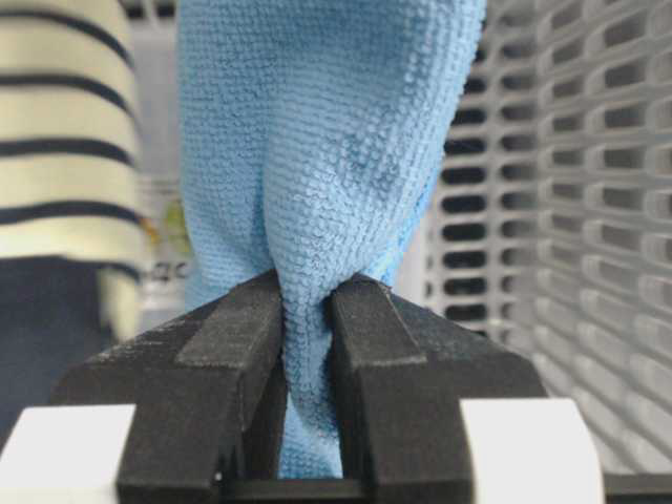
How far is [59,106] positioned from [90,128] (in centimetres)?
1.1

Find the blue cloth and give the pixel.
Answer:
(324, 177)

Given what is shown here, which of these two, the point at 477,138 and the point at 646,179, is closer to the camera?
the point at 646,179

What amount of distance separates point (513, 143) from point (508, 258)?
0.06 meters

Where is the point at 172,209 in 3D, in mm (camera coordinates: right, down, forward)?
(-61, -15, 270)

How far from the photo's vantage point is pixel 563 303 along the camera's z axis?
0.980 feet

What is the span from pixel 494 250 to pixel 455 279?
25mm

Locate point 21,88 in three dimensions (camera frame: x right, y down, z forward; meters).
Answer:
(-0.094, -0.050, 0.207)

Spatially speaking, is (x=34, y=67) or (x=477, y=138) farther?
(x=477, y=138)

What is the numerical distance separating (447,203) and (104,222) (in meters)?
0.17

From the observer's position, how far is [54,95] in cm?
21.0

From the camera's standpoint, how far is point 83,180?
21.6cm

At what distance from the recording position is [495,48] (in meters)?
0.31

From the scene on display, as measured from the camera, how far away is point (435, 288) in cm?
33.7

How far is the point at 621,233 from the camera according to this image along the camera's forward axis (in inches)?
9.97

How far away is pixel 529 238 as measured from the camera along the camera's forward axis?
0.32 meters

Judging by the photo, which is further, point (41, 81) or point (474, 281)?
point (474, 281)

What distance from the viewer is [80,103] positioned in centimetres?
21.4
